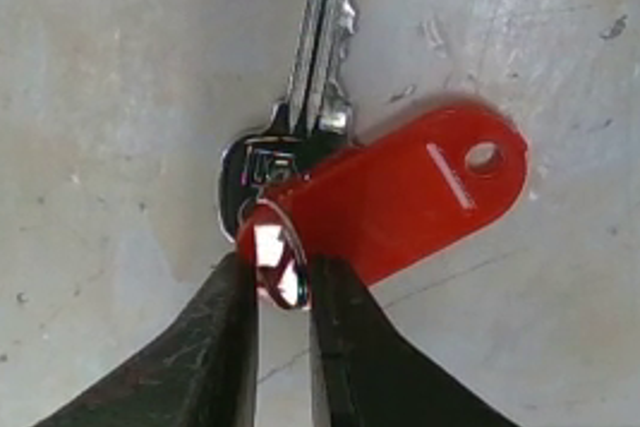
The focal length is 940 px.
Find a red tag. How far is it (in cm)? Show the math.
Location: (403, 195)
Endpoints: (299, 247), (520, 137)
Size in the image = √((520 - 299)² + (247 - 137)²) = 247 px
Physical size ≈ 3.8 cm
Distance = focal length · physical size / size in the image = 940 · 3.8 / 247 = 14.5 cm
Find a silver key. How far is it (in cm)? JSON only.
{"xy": [308, 128], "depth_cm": 14.5}
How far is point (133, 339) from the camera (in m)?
0.160
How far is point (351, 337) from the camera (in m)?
0.104
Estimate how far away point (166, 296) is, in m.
0.156
